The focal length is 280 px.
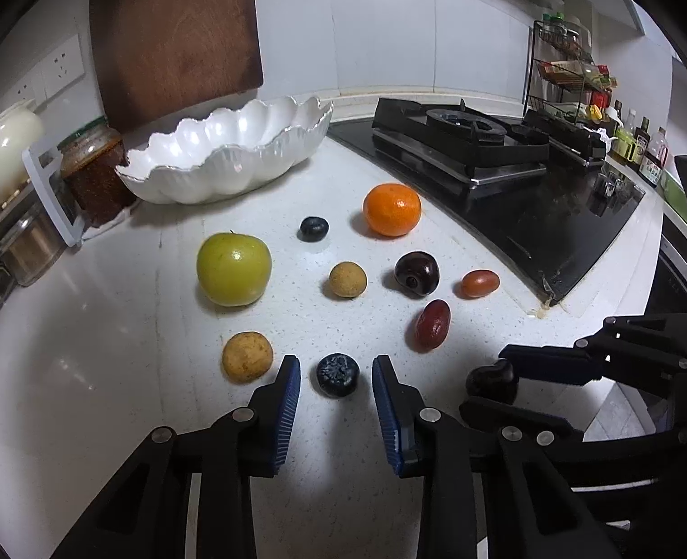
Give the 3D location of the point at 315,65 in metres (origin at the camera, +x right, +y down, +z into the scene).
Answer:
(-0.048, -0.396, 0.399)

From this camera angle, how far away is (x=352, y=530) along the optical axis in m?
0.08

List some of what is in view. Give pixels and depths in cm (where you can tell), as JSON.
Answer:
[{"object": "mandarin", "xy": [392, 209], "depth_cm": 19.5}, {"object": "red date", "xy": [433, 324], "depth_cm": 14.1}, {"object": "green apple", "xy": [233, 269], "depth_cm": 14.5}, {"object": "scalloped white bowl", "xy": [221, 156], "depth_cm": 19.7}, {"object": "white worktop", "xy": [90, 346]}, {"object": "hob", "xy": [497, 174], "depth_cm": 27.3}]

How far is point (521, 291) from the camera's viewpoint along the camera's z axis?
173 mm

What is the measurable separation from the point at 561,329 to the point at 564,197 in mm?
239

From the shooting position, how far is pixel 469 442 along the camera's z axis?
0.06m

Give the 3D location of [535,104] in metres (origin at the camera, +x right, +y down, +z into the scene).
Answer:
(0.671, -0.617, 0.646)

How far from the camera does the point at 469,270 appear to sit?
0.19m

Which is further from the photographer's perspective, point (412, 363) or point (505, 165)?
point (505, 165)

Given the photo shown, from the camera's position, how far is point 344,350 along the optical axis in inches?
5.89

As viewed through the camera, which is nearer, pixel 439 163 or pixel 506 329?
pixel 506 329

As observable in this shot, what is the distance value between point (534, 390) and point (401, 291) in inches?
4.18

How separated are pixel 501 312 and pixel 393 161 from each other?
0.22 meters

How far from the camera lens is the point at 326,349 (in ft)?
0.49

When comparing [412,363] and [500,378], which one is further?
[412,363]

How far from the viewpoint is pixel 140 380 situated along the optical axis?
0.438ft

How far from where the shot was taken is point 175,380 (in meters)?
0.14

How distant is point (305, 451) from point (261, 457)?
62mm
